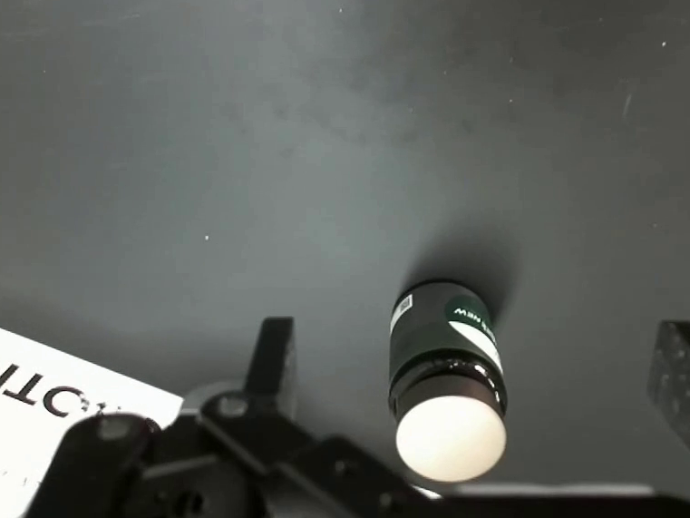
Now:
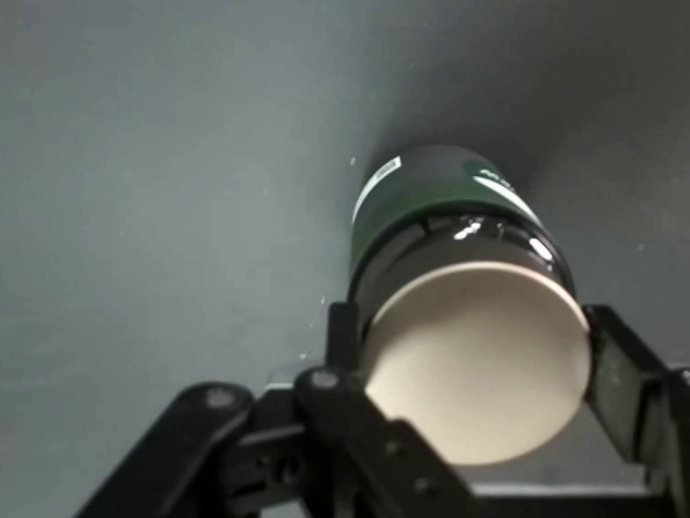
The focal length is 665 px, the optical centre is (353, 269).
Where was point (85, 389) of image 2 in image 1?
[162, 23]
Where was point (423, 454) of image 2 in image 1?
on the gripper
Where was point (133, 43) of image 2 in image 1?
out of view
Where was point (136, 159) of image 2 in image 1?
out of view
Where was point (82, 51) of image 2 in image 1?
out of view
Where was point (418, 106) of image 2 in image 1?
out of view
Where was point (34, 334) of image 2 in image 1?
out of view
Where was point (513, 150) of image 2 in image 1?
out of view
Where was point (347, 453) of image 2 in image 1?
on the gripper
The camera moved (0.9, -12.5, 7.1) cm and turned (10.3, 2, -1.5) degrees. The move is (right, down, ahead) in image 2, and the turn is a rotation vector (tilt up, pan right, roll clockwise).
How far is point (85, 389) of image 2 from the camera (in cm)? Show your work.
In image 1: (162, 23)
Lens distortion: small
Without the rotation = (162, 23) rotated by (-10.3, -2, 1.5) degrees = (151, 145)
Parallax in y = 145 - 389 = -244 px
Pixels from centre = 145 - 269 = -124 px
Depth = (focal length · move down - pixels from centre · move ahead) / parallax = (665 · (-12.5) - (-124) · 7.1) / (-244) = (-8312.5 - (-880.4)) / (-244) = -7432.1 / (-244) = 30.5 cm
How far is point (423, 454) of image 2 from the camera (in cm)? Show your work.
In image 1: it moves with the camera, so can't triangulate
Estimated depth ≈ 9.6 cm
